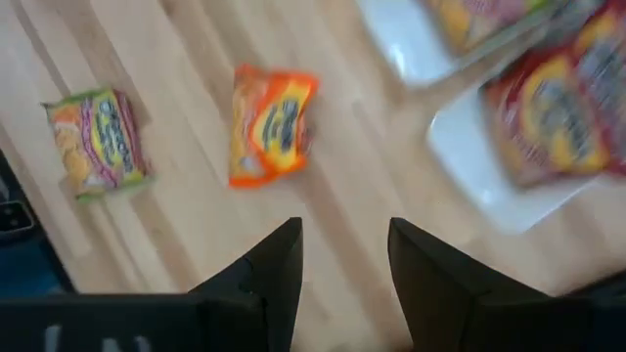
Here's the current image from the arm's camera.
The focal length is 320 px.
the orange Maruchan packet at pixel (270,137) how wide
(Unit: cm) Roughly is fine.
9 cm
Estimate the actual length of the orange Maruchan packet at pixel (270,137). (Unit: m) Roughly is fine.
0.14 m
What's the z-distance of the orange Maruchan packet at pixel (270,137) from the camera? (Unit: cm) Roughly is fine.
36 cm
